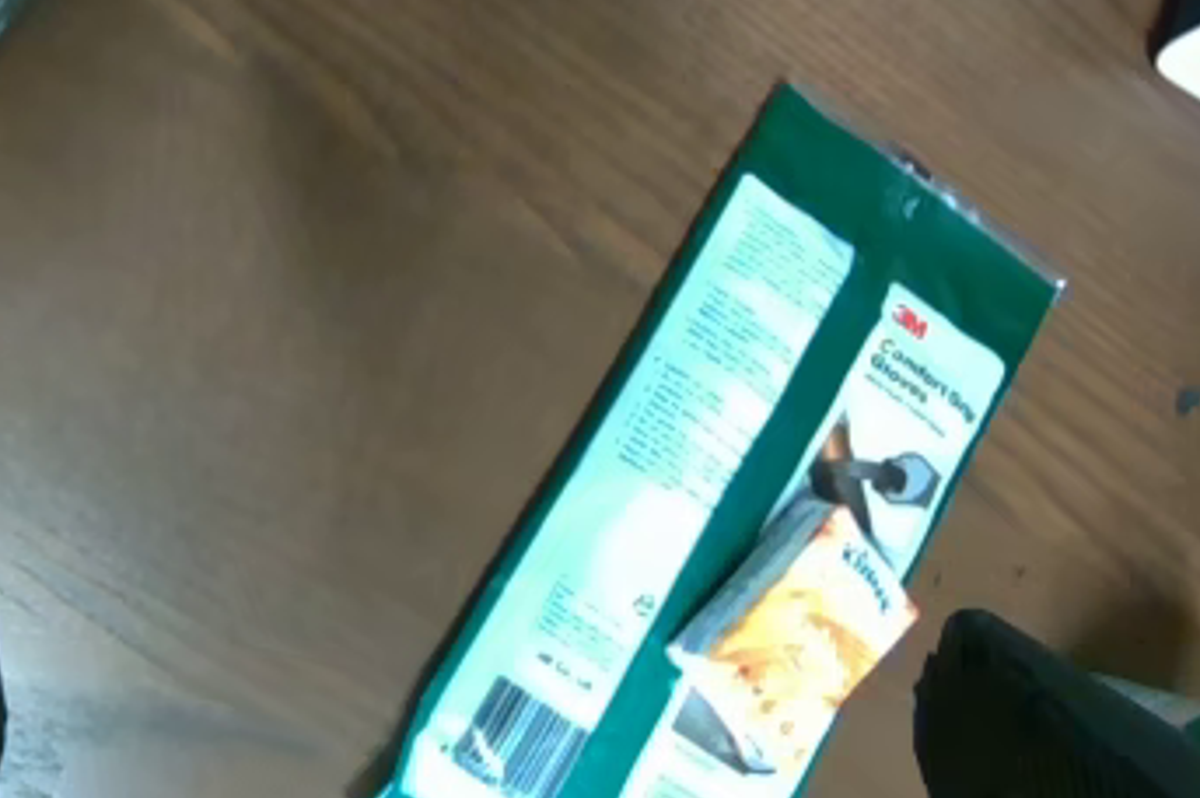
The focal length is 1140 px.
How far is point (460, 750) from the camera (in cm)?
35.7
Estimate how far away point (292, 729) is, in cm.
35.6
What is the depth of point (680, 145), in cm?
41.7
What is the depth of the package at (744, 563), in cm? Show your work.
Real size ≈ 12.5 cm
Edge pixels: (560, 459), (892, 646)
Apparent size = √((892 − 560)² + (646 − 459)²) = 381 px
Depth = focal length × real size ÷ apparent size = 1140 × 12.5 ÷ 381 = 37.4 cm
